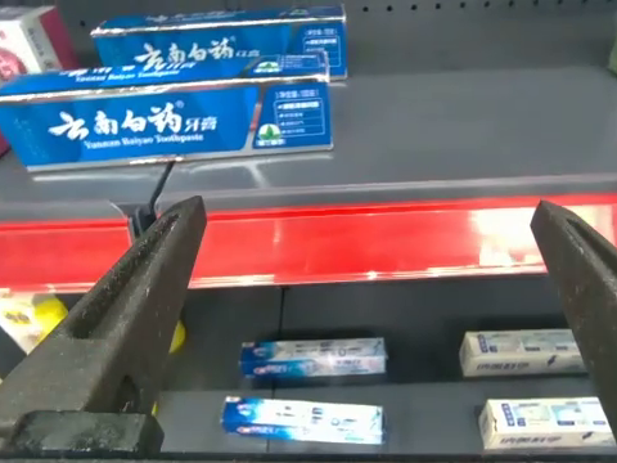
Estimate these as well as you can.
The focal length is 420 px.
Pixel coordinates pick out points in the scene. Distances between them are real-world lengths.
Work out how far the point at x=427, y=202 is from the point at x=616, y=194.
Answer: about 100 millimetres
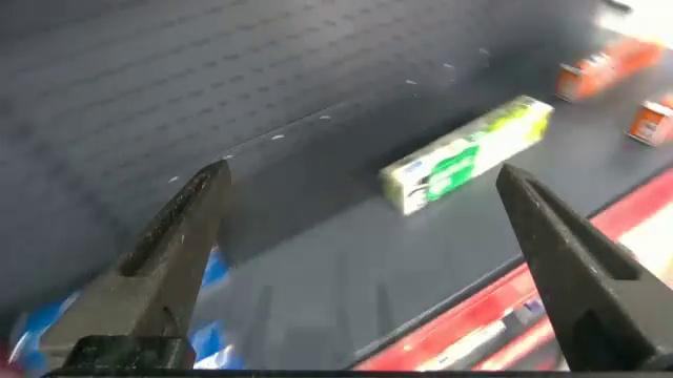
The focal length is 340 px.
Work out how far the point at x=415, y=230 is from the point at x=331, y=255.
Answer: about 96 millimetres
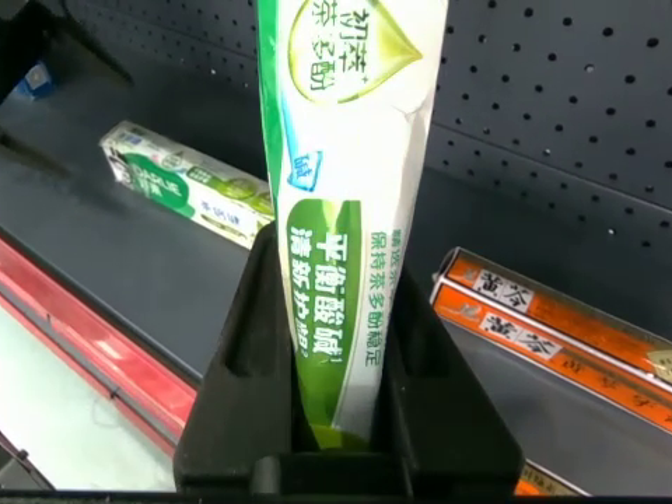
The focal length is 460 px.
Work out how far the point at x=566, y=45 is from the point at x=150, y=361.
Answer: about 390 millimetres
